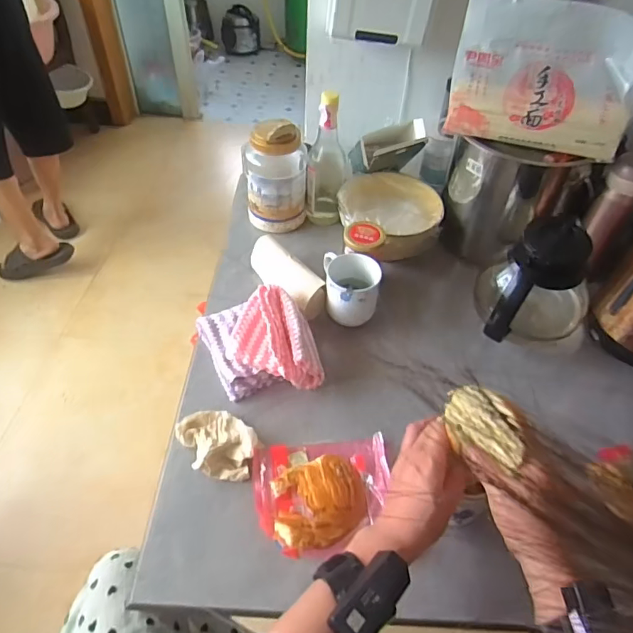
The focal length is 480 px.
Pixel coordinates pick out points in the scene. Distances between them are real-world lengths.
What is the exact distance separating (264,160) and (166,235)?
97.9 cm

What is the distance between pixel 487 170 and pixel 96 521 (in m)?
1.018

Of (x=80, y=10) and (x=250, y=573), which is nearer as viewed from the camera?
(x=250, y=573)

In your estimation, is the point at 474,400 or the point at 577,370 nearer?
the point at 474,400

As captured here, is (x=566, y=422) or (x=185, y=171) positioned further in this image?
(x=185, y=171)

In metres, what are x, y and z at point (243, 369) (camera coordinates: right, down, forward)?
(-0.097, 0.068, 0.652)

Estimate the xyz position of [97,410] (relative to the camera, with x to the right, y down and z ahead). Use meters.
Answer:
(-0.567, 0.239, 1.279)

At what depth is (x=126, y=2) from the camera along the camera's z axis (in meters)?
1.835

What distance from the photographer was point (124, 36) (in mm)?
1930

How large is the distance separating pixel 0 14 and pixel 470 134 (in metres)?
1.230

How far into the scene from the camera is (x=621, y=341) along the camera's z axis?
0.693 m

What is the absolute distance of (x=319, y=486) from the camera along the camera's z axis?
1.903 feet

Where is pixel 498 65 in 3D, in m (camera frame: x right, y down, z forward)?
(0.244, -0.339, 0.622)

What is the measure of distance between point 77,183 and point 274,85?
3.868ft

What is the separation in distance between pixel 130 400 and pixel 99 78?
1.429 m

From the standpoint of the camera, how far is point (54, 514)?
104.9 cm

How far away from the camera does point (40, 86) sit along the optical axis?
130.0cm

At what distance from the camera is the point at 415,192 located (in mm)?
836

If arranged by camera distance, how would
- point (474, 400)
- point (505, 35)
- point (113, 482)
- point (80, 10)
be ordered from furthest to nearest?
point (80, 10) > point (113, 482) > point (505, 35) > point (474, 400)

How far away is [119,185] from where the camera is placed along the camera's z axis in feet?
6.074

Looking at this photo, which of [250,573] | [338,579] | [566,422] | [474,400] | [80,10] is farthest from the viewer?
[80,10]

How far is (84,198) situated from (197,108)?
728mm

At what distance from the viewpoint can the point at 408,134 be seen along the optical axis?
0.827m
